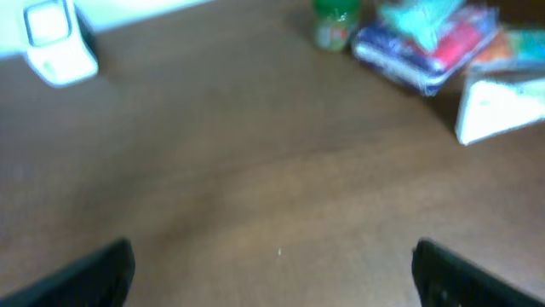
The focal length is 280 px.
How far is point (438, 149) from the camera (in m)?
0.342
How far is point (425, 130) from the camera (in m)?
0.358
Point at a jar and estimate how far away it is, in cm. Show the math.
Pixel: (337, 12)
Endpoints: (316, 25), (357, 25)
Size in pixels = 357 − 316 = 41 px
Actual size ≈ 6.3 cm
Distance = focal length × actual size / size in pixels = 280 × 6.3 / 41 = 43.0 cm
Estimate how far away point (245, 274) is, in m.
0.298
